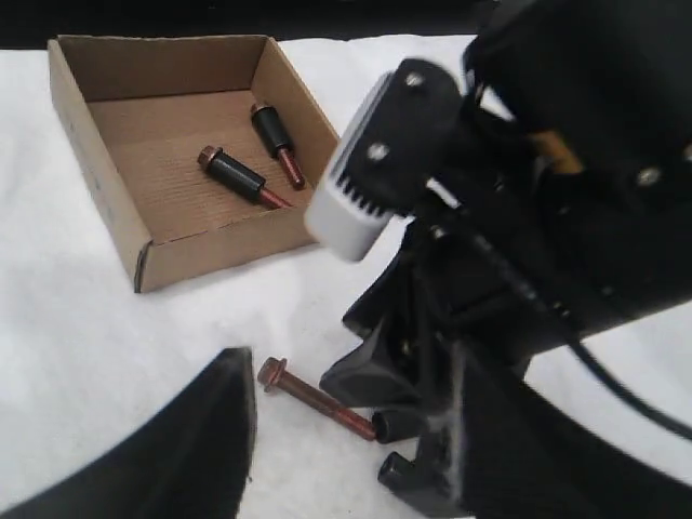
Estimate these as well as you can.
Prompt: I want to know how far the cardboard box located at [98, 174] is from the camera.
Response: approx. 29.0 cm

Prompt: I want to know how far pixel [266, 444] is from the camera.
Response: approx. 27.3 cm

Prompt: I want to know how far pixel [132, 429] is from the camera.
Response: approx. 25.4 cm

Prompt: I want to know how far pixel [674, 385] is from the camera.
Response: approx. 41.4 cm

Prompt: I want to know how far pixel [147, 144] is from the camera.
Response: approx. 35.7 cm

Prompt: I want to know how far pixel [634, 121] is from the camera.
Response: approx. 12.8 cm

